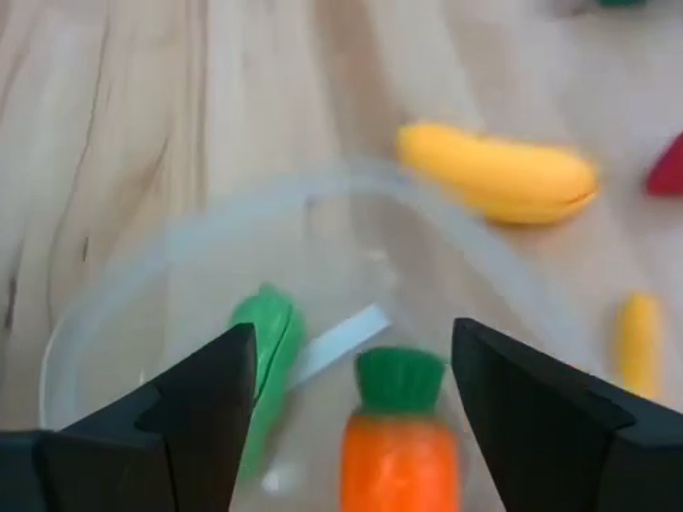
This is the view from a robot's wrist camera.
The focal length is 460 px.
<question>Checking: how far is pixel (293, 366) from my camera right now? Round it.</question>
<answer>approximately 20 centimetres</answer>
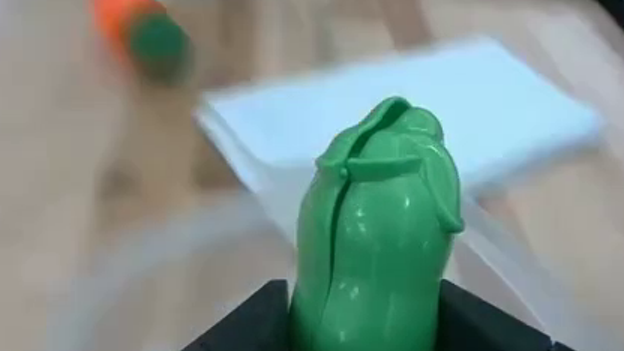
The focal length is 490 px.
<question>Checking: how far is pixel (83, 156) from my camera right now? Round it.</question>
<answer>approximately 25 centimetres</answer>
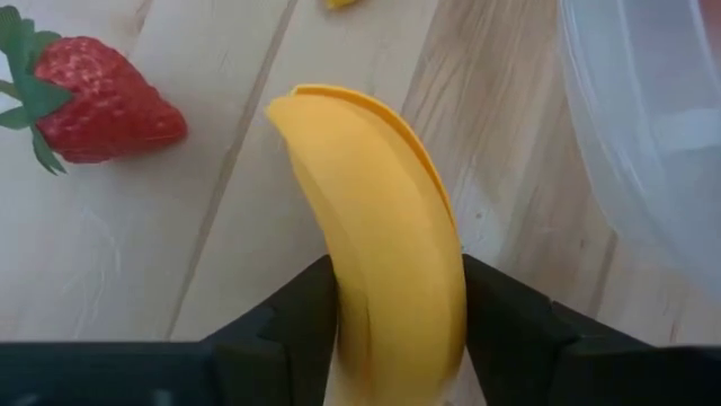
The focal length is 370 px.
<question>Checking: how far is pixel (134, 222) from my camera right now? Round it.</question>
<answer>approximately 11 centimetres</answer>
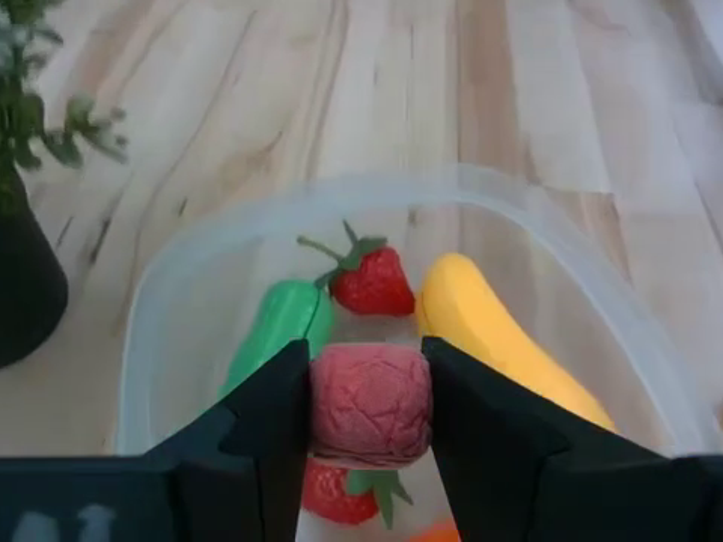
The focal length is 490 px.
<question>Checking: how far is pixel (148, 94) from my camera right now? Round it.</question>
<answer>approximately 31 centimetres</answer>
